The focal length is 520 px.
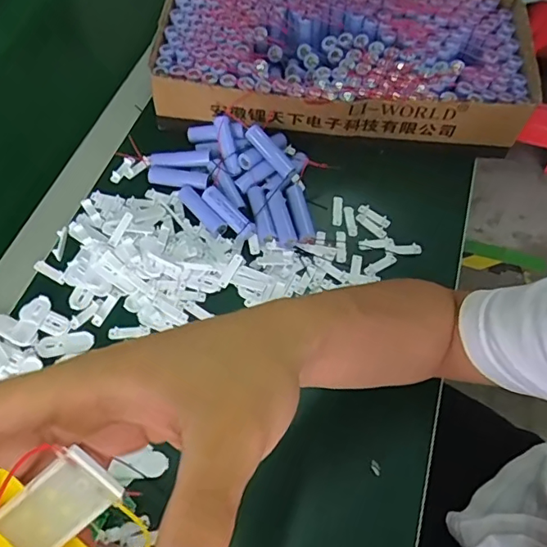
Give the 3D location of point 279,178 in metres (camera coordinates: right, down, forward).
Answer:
(0.006, -0.100, 0.551)

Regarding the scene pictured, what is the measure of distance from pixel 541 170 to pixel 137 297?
4.053 feet

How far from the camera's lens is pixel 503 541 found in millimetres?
508

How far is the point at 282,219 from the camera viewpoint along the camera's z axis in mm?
524

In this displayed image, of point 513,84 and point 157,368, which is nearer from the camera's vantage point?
point 157,368

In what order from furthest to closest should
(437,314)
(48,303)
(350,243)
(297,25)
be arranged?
(297,25)
(350,243)
(48,303)
(437,314)

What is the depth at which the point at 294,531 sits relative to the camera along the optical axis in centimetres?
64.0

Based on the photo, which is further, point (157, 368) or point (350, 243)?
point (350, 243)

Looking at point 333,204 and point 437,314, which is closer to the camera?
point 437,314

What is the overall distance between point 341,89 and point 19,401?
465 mm

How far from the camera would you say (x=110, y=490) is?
0.15m

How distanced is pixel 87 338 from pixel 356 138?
0.35 metres

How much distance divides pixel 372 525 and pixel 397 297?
1.288 feet

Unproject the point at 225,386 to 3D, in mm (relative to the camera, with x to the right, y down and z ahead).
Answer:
(-17, 41, 191)

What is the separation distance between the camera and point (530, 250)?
4.287 feet

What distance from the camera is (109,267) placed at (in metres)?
0.50

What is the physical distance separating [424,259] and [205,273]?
0.22 m

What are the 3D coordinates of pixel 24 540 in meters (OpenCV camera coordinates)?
(-0.072, 0.077, 0.152)

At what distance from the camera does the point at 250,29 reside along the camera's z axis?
57.6 cm

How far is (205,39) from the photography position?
0.57 meters

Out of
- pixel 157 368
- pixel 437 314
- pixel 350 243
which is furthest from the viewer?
pixel 350 243

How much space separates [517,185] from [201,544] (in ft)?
4.64

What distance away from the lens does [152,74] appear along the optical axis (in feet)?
1.77
